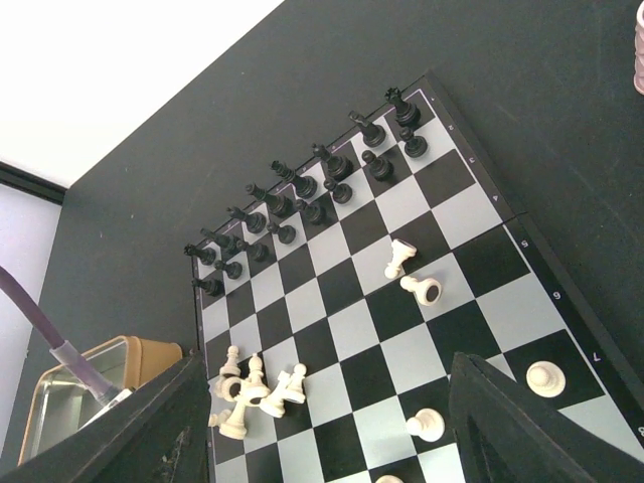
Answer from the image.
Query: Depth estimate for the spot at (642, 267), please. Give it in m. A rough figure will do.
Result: 0.19 m
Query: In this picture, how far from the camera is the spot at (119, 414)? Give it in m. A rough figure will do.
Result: 0.06 m
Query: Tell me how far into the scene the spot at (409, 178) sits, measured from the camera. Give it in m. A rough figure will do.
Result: 0.27 m
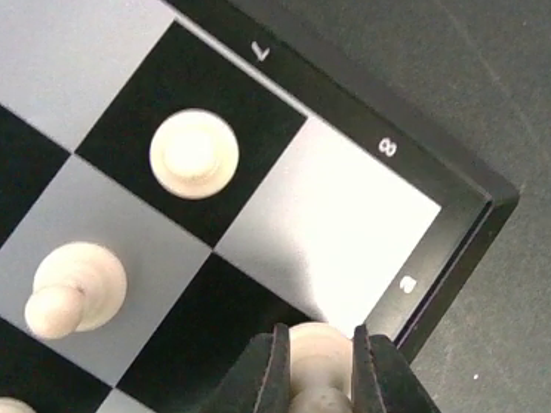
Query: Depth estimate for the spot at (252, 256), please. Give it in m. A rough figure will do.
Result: 0.11 m
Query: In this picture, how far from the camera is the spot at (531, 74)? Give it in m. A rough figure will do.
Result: 0.13 m
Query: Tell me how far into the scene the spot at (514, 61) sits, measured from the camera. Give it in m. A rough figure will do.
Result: 0.13 m
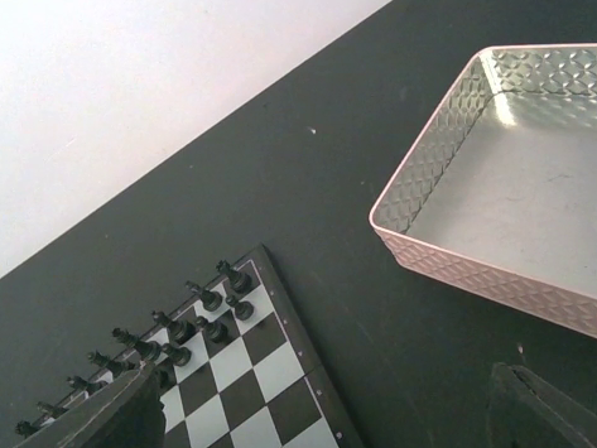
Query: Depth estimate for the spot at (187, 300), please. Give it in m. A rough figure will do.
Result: 0.43 m
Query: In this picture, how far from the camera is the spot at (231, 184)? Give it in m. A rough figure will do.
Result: 0.54 m
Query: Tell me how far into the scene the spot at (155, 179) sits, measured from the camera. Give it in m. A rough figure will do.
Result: 0.64 m
